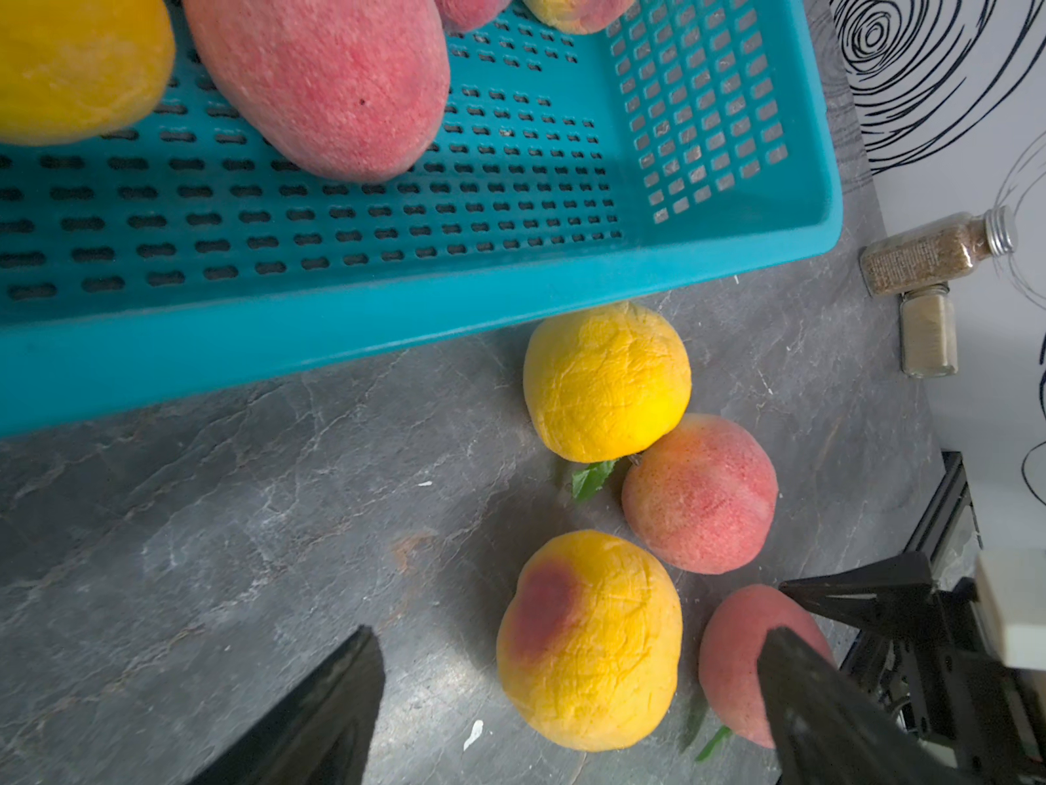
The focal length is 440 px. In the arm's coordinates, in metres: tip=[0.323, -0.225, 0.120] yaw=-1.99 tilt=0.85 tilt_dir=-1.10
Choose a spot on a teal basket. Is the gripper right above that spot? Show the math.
Teal basket: at (156, 266)
Spot straight below the gripper: (413, 562)
Error right in the image ≈ -0.090 m
Error up in the image ≈ 0.099 m
Image right, in the arm's axes = (cos(yaw), sin(yaw)) = (cos(-1.99), sin(-1.99)) = (-0.407, -0.913)
Image up, in the arm's axes = (-sin(yaw), cos(yaw)) = (0.913, -0.407)
Move = error right × image right + error up × image up = -0.090 × (-0.407, -0.913) + 0.099 × (0.913, -0.407) = (0.127, 0.042) m
Target = tip + move = (0.323, -0.225) + (0.127, 0.042) = (0.450, -0.183) m
Distance to move = √(0.127² + 0.042²) = 0.134 m
Lined up (within 0.02 m)? 0.134 ≥ 0.02, so no
